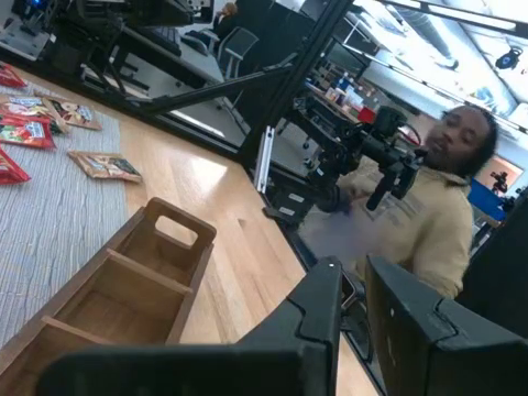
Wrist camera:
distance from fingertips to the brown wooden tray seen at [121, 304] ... 25.3 cm
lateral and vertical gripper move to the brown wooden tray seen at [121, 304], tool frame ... left by 16.9 cm / down by 12.1 cm
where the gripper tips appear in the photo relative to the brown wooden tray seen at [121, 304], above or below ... above
